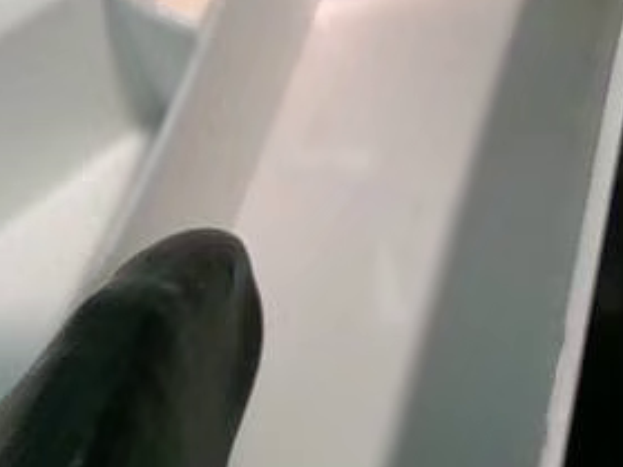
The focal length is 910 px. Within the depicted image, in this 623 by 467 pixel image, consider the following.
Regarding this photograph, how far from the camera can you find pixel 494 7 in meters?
0.172

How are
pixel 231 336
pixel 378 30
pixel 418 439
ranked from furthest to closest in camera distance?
1. pixel 378 30
2. pixel 418 439
3. pixel 231 336

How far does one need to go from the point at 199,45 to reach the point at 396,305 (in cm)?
5.4

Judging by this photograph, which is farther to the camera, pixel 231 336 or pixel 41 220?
pixel 41 220

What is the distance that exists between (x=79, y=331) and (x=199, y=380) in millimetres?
12

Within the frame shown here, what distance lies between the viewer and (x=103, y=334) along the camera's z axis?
0.075m

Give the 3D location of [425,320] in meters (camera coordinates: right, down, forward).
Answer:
(0.019, 0.014, 0.149)

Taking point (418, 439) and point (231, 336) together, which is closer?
point (231, 336)

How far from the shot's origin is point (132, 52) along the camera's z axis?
0.161 metres

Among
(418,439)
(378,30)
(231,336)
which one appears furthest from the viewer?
(378,30)

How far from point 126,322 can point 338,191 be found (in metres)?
0.093

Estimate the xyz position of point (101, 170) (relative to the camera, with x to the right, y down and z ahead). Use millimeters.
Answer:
(-36, -11, 159)

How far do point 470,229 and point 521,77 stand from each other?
0.031 m

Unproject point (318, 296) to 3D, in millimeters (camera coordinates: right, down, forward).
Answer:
(2, 10, 151)

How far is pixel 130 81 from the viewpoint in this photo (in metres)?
0.161

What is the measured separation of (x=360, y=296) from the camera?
15.1cm

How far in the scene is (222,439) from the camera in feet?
0.298

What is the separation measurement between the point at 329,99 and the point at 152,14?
3.6cm

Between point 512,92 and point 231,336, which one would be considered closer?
point 231,336

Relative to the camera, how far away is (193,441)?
7.9 cm

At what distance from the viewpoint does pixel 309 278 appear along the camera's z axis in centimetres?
15.3

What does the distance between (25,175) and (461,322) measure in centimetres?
7.7

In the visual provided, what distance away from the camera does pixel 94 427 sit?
0.066 metres
